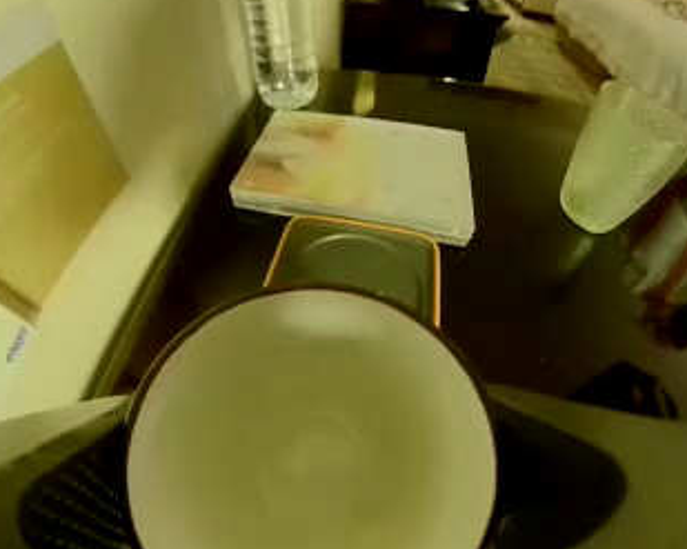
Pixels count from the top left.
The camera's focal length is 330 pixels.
### Am I right that the spot at [552, 372] is closer to the camera than the spot at [310, 287], or not? (Y/N)
N.

### Any idea how far the spot at [539, 243] is from the spot at [465, 238]?
Approximately 2.6 in.

### Measured from the camera, is the spot at [499, 354] farther than the spot at [465, 238]? (Y/N)
N.

### How far into the scene is the spot at [332, 76], counting from the camera?
Approximately 14.3 in.

### Does the camera see the spot at [118, 152] from a shorter distance than the spot at [539, 243]? (Y/N)
Y.

### Estimate how far the spot at [310, 287] lies from the spot at [499, 354] in the physical scene.
Approximately 5.8 in.

